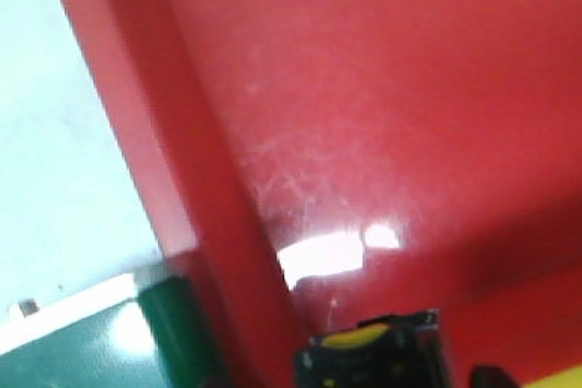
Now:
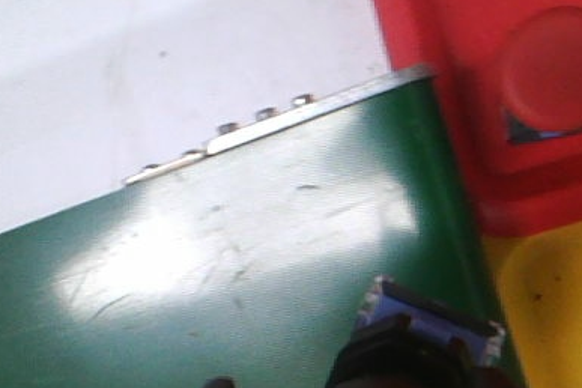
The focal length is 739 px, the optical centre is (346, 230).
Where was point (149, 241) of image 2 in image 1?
out of view
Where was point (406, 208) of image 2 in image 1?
out of view
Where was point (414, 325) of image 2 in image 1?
moved
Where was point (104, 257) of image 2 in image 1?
out of view
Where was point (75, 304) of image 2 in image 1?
out of view
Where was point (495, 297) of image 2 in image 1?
out of view
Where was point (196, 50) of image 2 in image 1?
out of view
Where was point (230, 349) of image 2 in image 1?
out of view
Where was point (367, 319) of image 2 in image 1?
moved
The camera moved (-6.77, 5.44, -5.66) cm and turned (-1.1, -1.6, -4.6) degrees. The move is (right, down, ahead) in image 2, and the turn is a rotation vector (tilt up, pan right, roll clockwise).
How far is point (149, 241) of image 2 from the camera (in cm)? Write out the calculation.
Same point in image 1: out of view, so can't triangulate
Depth ≈ 25.5 cm
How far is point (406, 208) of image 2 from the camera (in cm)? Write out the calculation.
Same point in image 1: out of view, so can't triangulate
Depth ≈ 24.2 cm
